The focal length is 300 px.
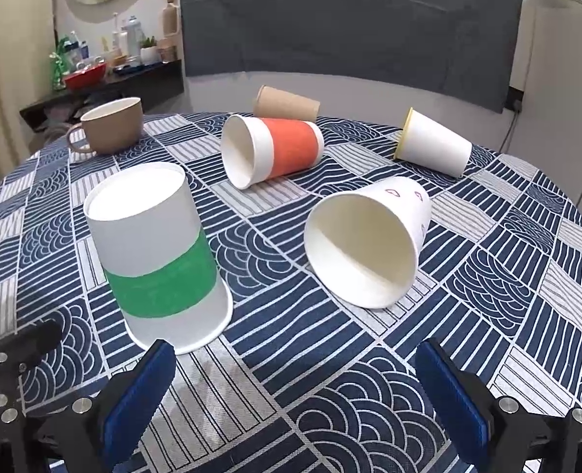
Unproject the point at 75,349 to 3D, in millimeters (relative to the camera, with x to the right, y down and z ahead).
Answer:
(-145, 72, 151)

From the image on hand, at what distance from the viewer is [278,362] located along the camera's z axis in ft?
0.520

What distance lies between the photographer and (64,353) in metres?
0.147

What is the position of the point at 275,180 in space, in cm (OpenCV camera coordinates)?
(-1.6, -5.9, 31.5)

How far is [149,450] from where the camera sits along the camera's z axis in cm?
11.1

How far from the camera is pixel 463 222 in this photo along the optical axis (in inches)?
10.72

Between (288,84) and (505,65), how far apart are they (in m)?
0.781

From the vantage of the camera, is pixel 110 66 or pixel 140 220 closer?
pixel 140 220

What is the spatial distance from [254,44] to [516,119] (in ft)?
3.176

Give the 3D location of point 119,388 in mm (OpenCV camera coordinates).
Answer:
(-52, 44, 70)

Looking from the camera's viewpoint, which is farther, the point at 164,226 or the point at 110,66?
the point at 110,66

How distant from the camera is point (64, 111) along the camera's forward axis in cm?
82.3

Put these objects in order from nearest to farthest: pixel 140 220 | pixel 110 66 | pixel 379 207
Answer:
pixel 140 220, pixel 379 207, pixel 110 66

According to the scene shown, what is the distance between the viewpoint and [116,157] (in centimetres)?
38.1

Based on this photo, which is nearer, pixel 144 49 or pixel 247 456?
pixel 247 456

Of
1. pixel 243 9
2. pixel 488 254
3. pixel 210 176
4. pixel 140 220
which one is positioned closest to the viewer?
pixel 140 220

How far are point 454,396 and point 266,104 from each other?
1.327 ft

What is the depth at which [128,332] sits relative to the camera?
0.545ft

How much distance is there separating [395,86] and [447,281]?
0.891 m

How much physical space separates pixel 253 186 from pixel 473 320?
0.236 metres

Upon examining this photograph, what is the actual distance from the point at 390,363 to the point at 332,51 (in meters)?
0.976

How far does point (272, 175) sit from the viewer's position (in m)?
0.293

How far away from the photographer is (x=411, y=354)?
0.532 feet
